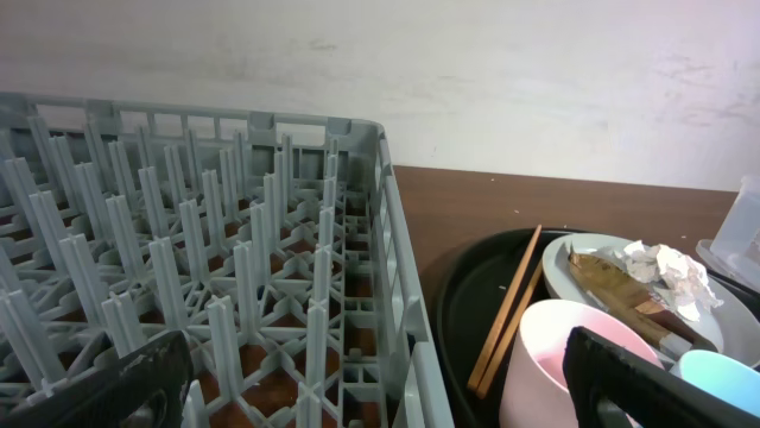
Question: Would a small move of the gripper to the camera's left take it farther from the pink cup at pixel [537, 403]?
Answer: yes

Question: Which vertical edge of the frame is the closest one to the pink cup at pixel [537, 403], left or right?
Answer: right

